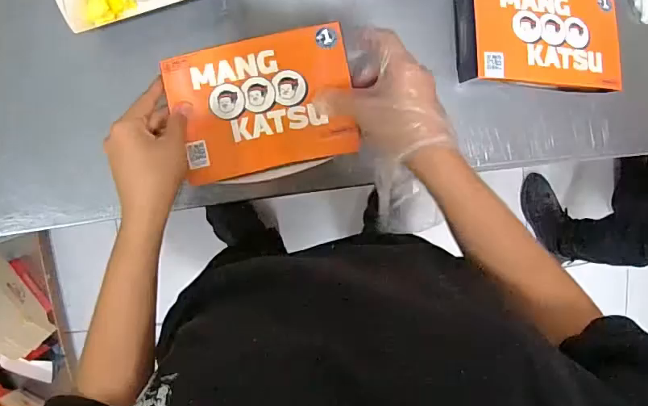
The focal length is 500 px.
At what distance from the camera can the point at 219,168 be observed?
461 millimetres

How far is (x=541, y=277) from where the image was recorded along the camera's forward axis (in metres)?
0.352

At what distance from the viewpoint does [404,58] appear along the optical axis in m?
0.407

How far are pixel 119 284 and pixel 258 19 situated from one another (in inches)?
12.19

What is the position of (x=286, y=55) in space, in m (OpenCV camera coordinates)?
(-0.034, -0.136, 0.442)

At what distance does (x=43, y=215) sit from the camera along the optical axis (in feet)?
1.689

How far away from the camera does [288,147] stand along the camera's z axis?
0.462 meters

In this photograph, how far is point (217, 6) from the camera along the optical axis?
499mm

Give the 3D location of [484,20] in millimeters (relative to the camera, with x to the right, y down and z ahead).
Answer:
(156, -177, 441)

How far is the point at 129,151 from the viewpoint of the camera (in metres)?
0.388

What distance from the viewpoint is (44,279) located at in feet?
3.964

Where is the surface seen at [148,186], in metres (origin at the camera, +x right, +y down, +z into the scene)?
(-0.142, -0.014, 0.385)

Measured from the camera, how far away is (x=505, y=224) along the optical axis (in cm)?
37.7
